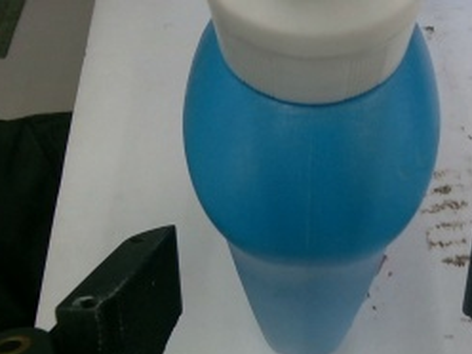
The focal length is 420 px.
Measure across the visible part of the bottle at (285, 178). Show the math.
Actual size ≈ 4.4 cm
Edges: (193, 178), (429, 178)
Apparent size = 429 − 193 = 236 px
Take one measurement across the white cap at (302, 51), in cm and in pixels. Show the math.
Actual size ≈ 2.7 cm
Edges: (221, 51), (404, 51)
Apparent size = 404 − 221 = 183 px
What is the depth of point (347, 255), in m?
0.077
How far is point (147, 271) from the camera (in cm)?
8.2
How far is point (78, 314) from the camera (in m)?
0.066
